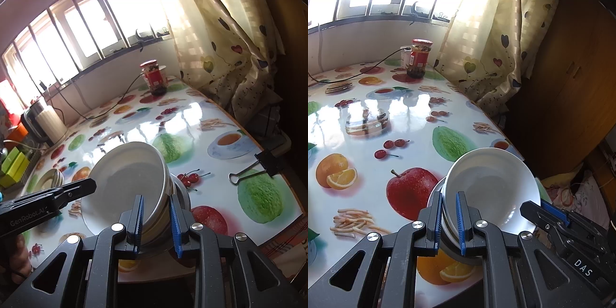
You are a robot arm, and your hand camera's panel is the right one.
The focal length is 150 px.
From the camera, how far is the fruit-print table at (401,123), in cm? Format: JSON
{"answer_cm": 27.5}

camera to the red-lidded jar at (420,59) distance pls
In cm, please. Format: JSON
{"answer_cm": 38.2}

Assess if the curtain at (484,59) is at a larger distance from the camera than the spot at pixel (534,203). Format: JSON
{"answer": true}

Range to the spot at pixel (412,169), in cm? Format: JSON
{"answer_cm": 22.2}

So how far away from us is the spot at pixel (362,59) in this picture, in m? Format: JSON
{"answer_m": 0.410}

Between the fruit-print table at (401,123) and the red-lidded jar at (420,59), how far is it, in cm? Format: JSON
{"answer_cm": 26.5}

